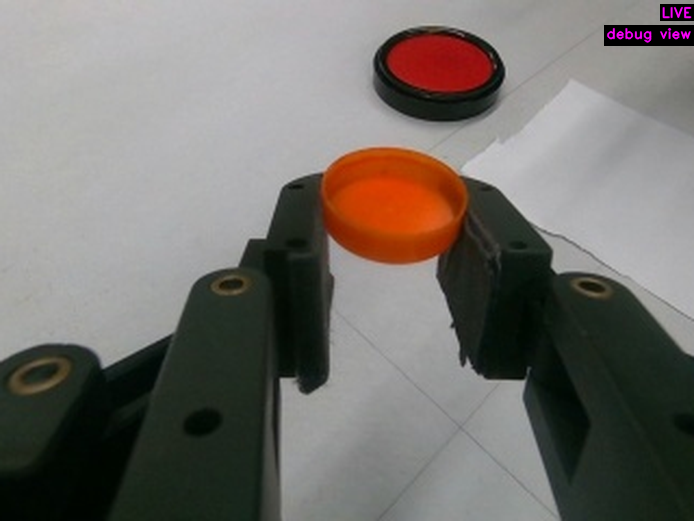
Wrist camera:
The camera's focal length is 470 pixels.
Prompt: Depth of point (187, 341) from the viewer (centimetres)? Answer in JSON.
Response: {"estimate_cm": 6.2}

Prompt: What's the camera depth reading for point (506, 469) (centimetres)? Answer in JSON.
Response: {"estimate_cm": 14.2}

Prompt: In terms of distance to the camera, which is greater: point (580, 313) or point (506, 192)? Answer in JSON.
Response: {"estimate": "point (506, 192)"}

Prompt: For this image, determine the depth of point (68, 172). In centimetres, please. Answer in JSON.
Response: {"estimate_cm": 21.5}

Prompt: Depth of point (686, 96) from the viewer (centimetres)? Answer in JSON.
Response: {"estimate_cm": 25.3}

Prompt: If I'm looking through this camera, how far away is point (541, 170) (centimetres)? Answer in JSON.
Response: {"estimate_cm": 21.8}

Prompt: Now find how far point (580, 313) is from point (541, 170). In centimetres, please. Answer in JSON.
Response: {"estimate_cm": 17.1}

